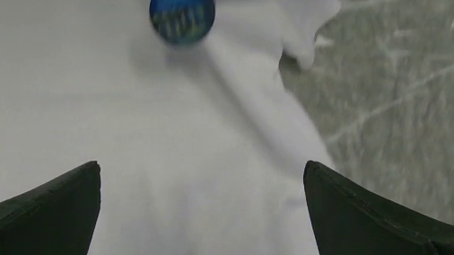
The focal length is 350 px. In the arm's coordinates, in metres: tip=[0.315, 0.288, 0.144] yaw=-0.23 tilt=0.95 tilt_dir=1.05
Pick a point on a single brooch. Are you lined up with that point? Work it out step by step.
Single brooch: at (181, 10)
Spot straight below the gripper: (146, 152)
Gap right in the picture ≈ 0.010 m
Gap up in the picture ≈ 0.090 m
Picture right, in the arm's axes = (cos(yaw), sin(yaw)) = (cos(-0.23), sin(-0.23)) = (0.974, -0.228)
Picture up, in the arm's axes = (-sin(yaw), cos(yaw)) = (0.228, 0.974)
Move = gap right × picture right + gap up × picture up = 0.010 × (0.974, -0.228) + 0.090 × (0.228, 0.974) = (0.030, 0.085) m
Goal = tip + move = (0.315, 0.288) + (0.030, 0.085) = (0.345, 0.373) m
Length of the move = √(0.030² + 0.085²) = 0.090 m
Lined up (within 0.02 m)? 0.090 ≥ 0.02, so no
